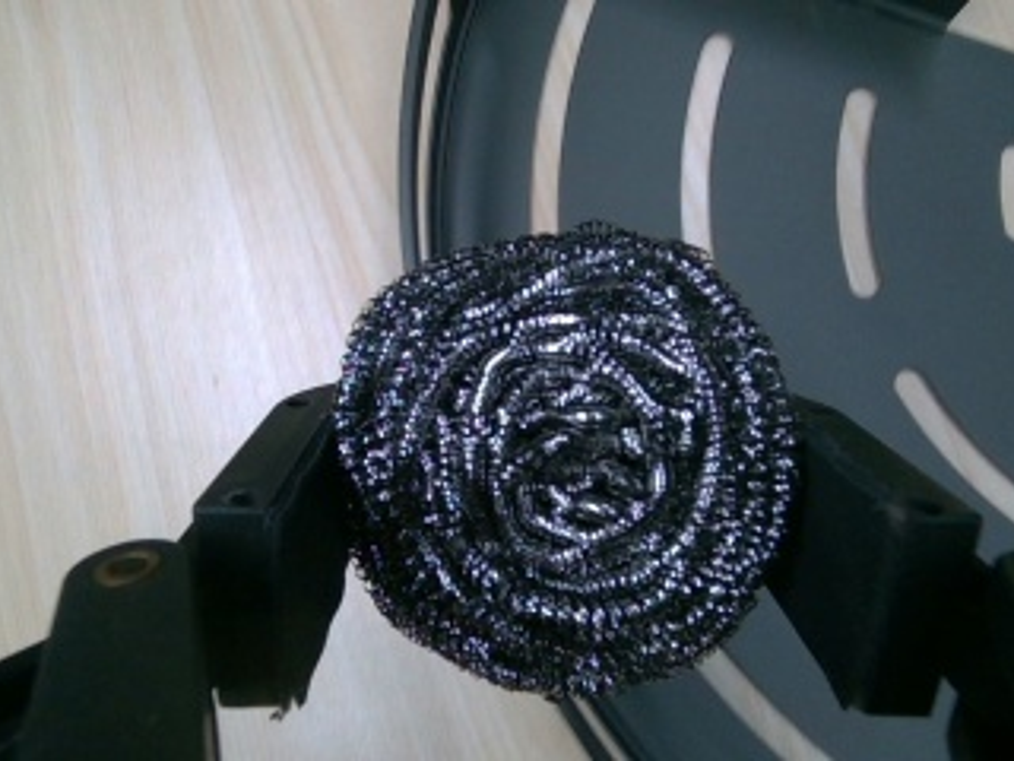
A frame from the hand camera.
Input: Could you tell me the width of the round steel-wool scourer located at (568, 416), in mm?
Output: 44 millimeters
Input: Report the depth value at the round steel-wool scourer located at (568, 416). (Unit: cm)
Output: 6.4 centimeters
